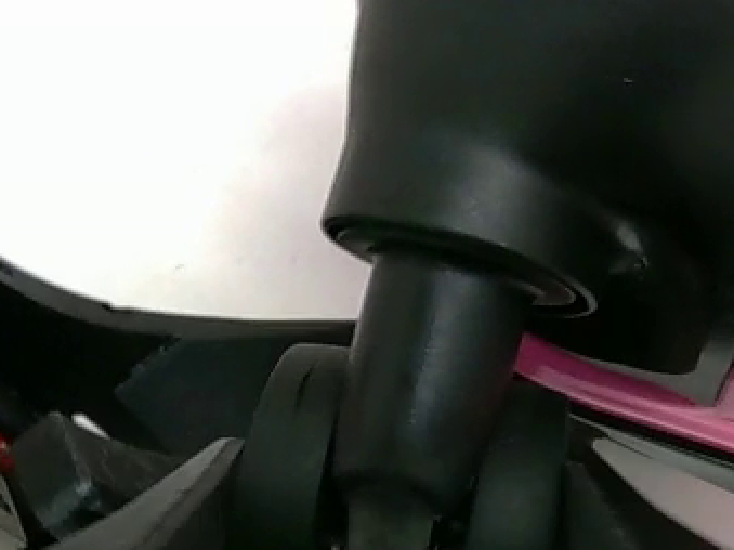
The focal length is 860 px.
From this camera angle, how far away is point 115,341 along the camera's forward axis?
219 millimetres

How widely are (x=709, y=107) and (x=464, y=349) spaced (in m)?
0.044

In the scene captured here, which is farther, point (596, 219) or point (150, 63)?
point (150, 63)

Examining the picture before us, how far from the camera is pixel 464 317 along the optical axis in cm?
11.5

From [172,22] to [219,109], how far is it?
5.7cm

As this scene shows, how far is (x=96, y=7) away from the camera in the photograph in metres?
0.447

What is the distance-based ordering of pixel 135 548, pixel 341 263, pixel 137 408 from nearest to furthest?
1. pixel 135 548
2. pixel 137 408
3. pixel 341 263

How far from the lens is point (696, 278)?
4.62 inches

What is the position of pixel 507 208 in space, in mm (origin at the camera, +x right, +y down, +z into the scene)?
(18, -8, 108)

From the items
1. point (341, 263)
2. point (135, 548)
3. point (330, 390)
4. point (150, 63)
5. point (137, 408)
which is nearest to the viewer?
point (135, 548)

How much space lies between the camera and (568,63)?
106 mm

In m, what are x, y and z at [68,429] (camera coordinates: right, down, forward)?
(-0.052, 0.027, 0.151)

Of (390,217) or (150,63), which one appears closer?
(390,217)

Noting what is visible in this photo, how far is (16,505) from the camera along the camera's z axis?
0.160 metres

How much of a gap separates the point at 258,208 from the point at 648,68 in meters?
0.291

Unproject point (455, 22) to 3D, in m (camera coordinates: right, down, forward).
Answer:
(0.011, -0.032, 0.110)

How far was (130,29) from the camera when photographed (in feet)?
1.428

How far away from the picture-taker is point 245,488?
0.123 m

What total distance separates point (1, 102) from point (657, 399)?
39.6cm

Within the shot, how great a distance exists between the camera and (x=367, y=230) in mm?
119

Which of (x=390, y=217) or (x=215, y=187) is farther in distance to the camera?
(x=215, y=187)

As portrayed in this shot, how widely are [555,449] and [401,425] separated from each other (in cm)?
2.4

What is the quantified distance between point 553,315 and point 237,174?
0.928ft
